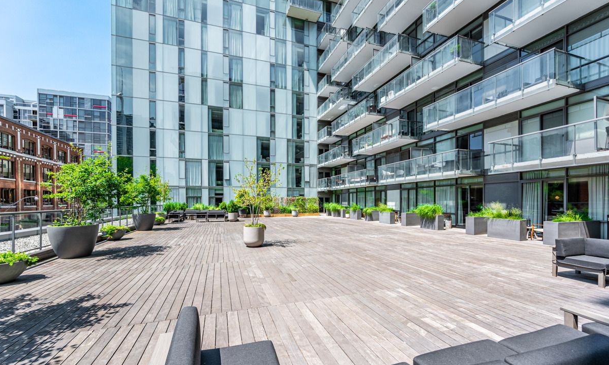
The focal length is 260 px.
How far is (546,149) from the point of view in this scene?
387 inches

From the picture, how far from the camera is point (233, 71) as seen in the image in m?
27.3

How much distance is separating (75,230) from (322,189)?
23741mm

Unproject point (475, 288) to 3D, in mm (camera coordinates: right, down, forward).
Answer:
(3030, 1869, 4672)

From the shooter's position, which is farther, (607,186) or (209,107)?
(209,107)

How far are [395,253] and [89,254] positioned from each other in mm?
8719

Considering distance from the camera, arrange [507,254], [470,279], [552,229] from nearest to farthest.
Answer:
1. [470,279]
2. [507,254]
3. [552,229]

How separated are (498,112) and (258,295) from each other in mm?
13549

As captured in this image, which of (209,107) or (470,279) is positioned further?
(209,107)

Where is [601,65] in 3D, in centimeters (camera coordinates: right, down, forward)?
(1059, -418, 940)

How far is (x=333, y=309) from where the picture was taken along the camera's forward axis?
3824 millimetres

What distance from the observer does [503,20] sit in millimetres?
11312

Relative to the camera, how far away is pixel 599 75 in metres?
9.41

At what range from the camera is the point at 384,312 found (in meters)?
3.70

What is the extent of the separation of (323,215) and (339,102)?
37.3 feet

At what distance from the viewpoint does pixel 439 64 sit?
47.1 feet

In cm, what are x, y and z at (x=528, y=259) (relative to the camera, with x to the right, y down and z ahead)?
(576, 199, 677)

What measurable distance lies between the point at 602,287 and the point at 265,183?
322 inches

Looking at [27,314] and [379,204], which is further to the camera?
[379,204]

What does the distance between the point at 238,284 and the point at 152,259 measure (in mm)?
3477

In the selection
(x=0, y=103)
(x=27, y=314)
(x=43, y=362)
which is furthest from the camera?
(x=0, y=103)

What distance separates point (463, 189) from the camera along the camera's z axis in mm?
14687

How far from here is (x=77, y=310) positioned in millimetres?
3797
